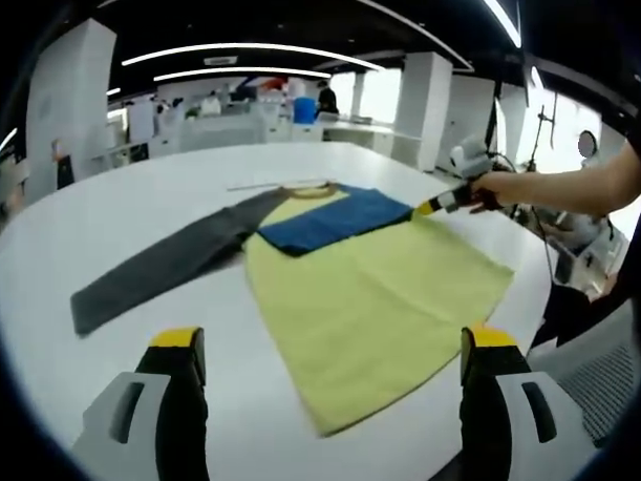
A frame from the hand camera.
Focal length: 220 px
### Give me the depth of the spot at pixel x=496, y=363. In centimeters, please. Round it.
6

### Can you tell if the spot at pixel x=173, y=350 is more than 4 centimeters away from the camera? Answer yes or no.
Yes.

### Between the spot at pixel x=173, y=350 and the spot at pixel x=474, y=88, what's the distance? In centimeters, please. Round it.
554

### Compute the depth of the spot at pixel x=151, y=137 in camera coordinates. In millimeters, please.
1603

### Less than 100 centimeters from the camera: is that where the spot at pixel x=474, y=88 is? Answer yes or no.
No.

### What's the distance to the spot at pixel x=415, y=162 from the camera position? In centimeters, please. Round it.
383

